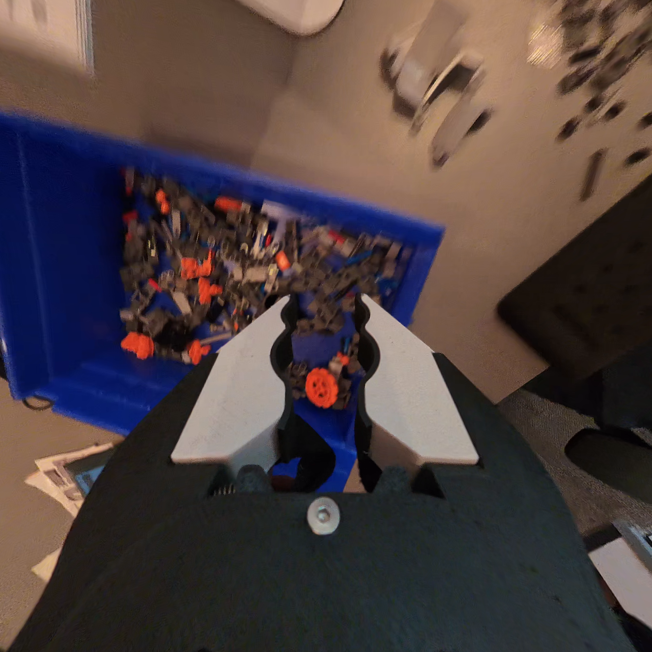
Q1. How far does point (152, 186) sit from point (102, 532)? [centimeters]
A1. 27.3 centimeters.

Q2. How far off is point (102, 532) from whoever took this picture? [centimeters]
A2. 5.1 centimeters.

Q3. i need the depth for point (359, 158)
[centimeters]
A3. 22.3 centimeters.

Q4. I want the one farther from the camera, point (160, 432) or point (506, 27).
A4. Point (506, 27).

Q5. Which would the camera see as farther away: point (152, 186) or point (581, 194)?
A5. Point (152, 186).

